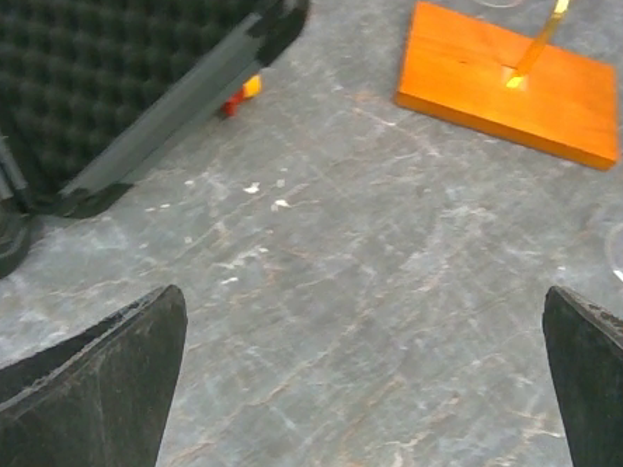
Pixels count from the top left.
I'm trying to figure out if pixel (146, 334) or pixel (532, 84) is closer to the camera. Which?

Comparing how far pixel (146, 334) and pixel (532, 84) are from the camera, the nearer is pixel (146, 334).

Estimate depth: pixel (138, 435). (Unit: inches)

The distance from the camera to pixel (138, 435) is 4.8 in.

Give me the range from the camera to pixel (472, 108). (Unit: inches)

The camera is separated from pixel (472, 108) by 20.5 in.

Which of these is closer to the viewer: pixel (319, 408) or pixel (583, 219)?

When pixel (319, 408) and pixel (583, 219) are compared by distance to the camera, the closer is pixel (319, 408).

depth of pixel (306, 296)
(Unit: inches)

Pixel (306, 296) lies at roughly 17.3 in from the camera.

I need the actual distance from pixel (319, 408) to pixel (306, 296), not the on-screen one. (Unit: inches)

The distance from pixel (319, 408) to pixel (306, 296) is 3.1 in.

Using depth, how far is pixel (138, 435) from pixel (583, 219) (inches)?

A string stretched from pixel (138, 435) to pixel (583, 219) would measure 18.8 in.

